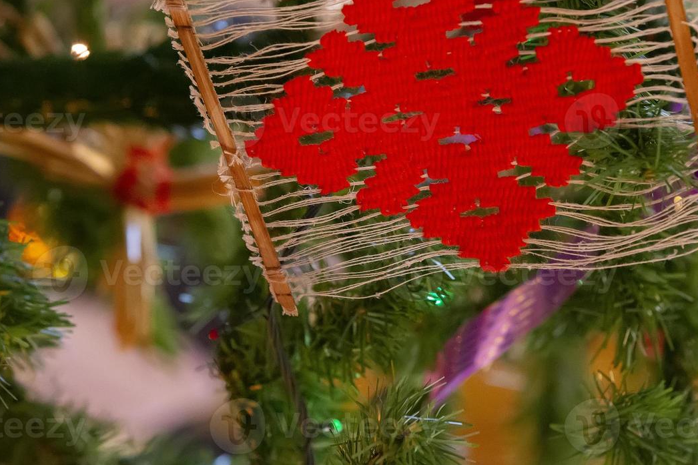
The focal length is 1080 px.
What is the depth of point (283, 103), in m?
0.285
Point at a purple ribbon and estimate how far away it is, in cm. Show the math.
Location: (502, 327)
Edge pixels: (432, 389), (594, 231)
Size in pixels = sqrt((594 - 432)^2 + (389 - 231)^2) = 226 px
Actual size: about 6.7 cm
Depth = focal length * actual size / size in pixels = 1080 * 6.7 / 226 = 32.0 cm
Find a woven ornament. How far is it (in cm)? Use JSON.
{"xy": [452, 109], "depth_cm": 27.4}
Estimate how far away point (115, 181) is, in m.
0.436
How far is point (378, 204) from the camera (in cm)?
28.3
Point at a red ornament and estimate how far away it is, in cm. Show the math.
Location: (444, 107)
Edge pixels: (279, 99), (614, 119)
Size in pixels = sqrt((614 - 279)^2 + (119 - 99)^2) = 336 px
Actual size: about 8.6 cm
Depth = focal length * actual size / size in pixels = 1080 * 8.6 / 336 = 27.6 cm
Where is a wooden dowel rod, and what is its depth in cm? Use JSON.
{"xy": [692, 73], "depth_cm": 26.0}
